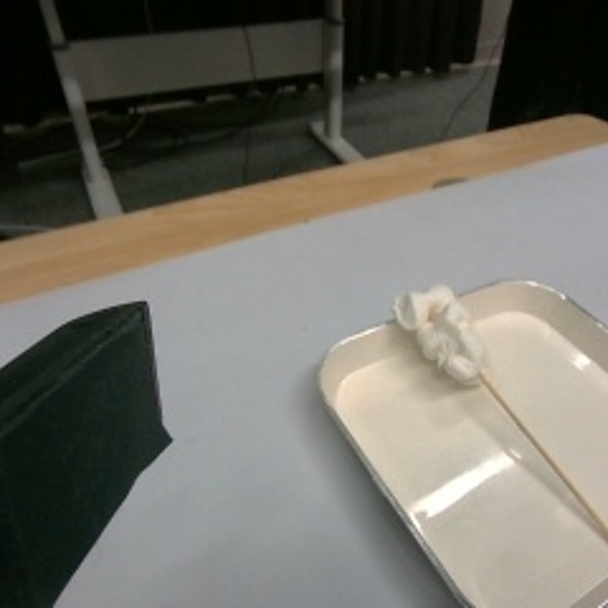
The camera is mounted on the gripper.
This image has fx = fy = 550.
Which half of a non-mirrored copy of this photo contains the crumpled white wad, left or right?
right
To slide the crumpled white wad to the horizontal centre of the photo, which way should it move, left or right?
left
